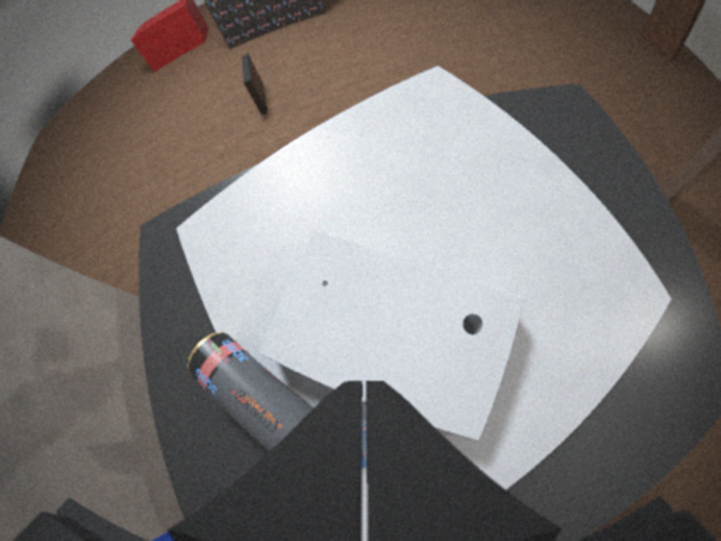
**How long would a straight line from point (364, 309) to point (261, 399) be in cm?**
~10.7 cm

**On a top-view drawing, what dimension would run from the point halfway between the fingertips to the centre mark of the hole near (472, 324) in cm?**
~7.8 cm

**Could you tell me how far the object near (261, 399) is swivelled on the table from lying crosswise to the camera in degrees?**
~35°

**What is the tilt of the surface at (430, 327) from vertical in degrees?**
~90°

